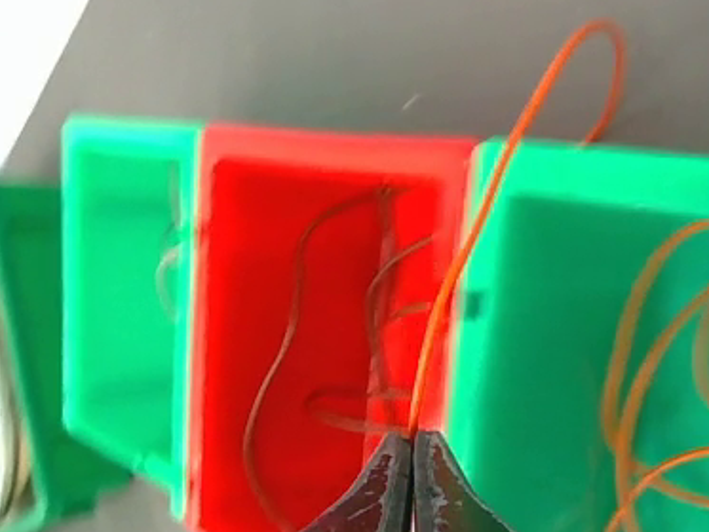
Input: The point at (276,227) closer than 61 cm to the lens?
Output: Yes.
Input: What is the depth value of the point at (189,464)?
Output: 26.8 cm.
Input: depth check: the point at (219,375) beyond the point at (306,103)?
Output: No.
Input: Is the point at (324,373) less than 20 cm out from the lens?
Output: No.
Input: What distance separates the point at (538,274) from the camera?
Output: 16.5 cm.
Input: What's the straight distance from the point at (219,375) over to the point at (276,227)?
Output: 5.5 cm.
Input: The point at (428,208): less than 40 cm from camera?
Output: Yes.
